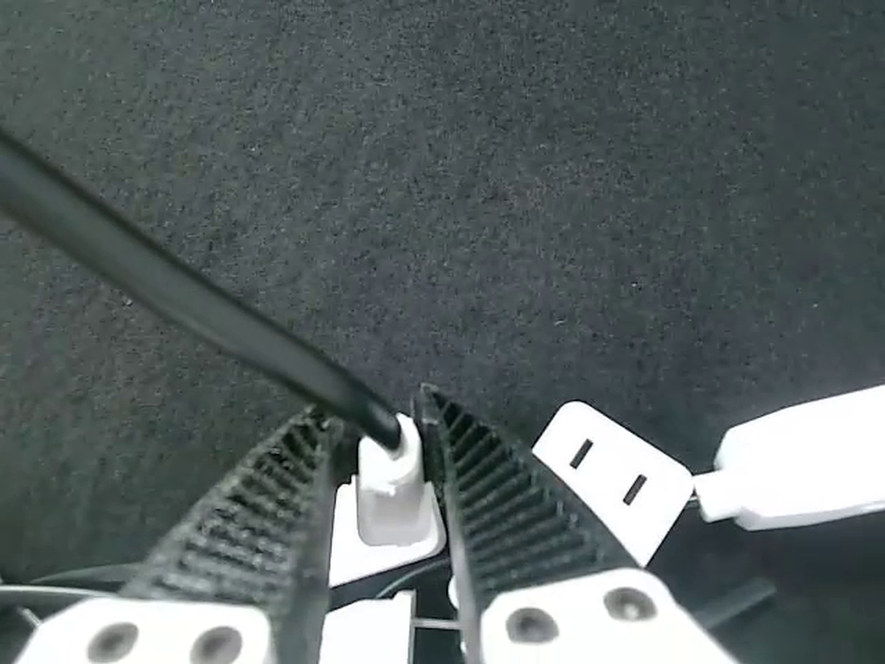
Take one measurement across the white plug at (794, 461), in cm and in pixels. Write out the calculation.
Physical size ≈ 2.2 cm
Edges: (784, 410), (807, 523)
Size in the image = √((807 − 784)² + (523 − 410)²) = 115 px
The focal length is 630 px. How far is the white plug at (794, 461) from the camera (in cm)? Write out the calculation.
Distance = focal length × physical size ÷ size in the image = 630 × 2.2 ÷ 115 = 12.1 cm
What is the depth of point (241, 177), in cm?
18.9
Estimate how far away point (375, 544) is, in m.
0.128
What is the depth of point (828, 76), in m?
0.169
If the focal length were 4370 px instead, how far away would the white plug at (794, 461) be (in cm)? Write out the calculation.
Distance = focal length × physical size ÷ size in the image = 4370 × 2.2 ÷ 115 = 83.6 cm
